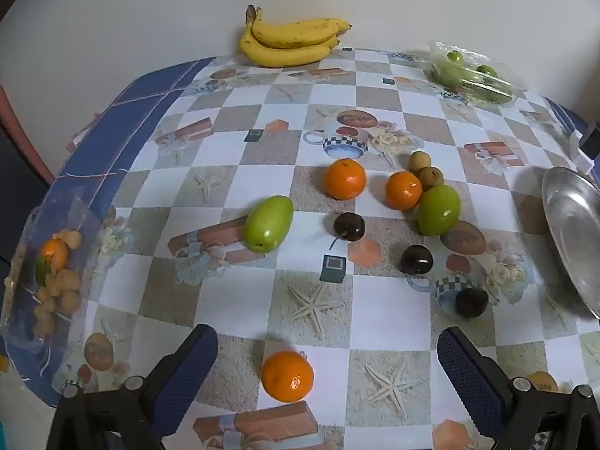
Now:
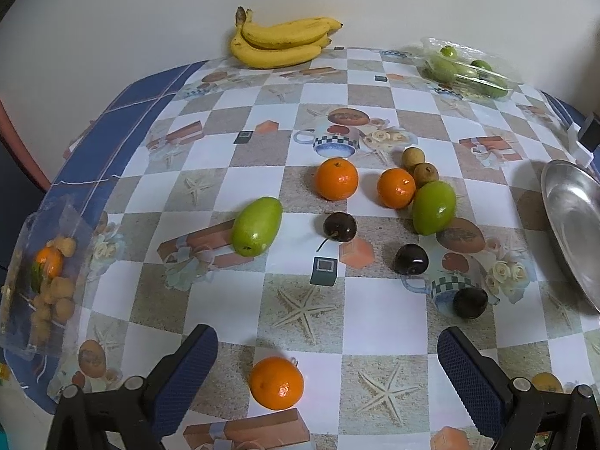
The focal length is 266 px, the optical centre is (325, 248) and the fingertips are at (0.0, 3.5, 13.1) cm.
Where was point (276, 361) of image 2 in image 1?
[286, 355]
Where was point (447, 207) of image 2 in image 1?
[452, 211]
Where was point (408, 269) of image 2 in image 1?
[413, 269]
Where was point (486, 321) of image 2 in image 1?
[486, 320]
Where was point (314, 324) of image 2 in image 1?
[323, 320]
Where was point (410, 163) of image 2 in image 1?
[416, 166]
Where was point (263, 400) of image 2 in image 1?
[273, 392]
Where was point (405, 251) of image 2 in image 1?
[410, 252]
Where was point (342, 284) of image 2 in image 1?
[350, 281]
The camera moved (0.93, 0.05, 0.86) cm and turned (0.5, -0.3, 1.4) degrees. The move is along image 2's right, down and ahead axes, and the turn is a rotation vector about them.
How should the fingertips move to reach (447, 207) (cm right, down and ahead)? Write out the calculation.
Match in image 1: (452, 211)
Lens distortion: too large to triangulate
Depth ≈ 21.1 cm
Right of the camera ≈ 10.6 cm
Down from the camera ≈ -3.5 cm
From the fingertips = (right, down, depth) - fingertips = (10.6, -3.5, 21.1) - (0.0, 3.5, 13.1) = (10.6, -7.0, 8.0) cm
Between the fingers? no
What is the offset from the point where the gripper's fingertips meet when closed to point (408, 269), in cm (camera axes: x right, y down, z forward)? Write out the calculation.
Match in image 1: (413, 269)
Lens distortion: small
With the camera's turn undone = (413, 269) rotated by (-0.5, 0.3, -1.4) degrees = (415, 269)
Disparity in x = 415 - 408 = 7 px, too small to triangulate
Depth ≈ 20.2 cm
Right of the camera ≈ 6.5 cm
Down from the camera ≈ 1.6 cm
From the fingertips = (right, down, depth) - fingertips = (6.5, 1.6, 20.2) - (0.0, 3.5, 13.1) = (6.5, -1.9, 7.1) cm
Between the fingers? no
